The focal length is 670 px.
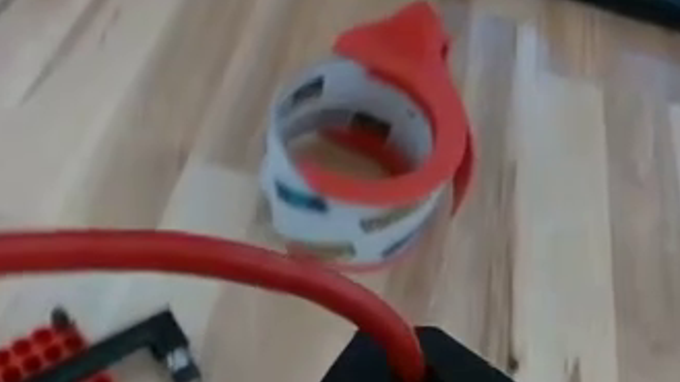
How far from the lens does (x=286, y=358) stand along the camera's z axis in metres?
0.274

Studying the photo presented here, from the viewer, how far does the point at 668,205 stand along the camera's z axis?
0.371 metres

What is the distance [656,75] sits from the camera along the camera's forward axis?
441 mm

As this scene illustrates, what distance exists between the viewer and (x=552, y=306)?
0.315 m

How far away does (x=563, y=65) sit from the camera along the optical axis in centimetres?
42.9

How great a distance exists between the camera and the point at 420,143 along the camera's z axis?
1.053ft

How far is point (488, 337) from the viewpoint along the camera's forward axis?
0.298 m

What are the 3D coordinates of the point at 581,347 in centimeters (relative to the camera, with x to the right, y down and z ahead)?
(11.1, 7.2, 30.4)

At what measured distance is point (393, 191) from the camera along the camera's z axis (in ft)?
0.878

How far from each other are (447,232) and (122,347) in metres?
0.163

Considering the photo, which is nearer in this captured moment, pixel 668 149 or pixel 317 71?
pixel 317 71

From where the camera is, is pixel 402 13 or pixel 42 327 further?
pixel 402 13

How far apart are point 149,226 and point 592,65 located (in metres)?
0.296

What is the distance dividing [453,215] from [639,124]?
0.538ft

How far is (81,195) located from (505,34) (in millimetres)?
279

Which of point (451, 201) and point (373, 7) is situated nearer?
point (451, 201)

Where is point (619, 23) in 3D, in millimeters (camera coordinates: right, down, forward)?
(190, -113, 470)
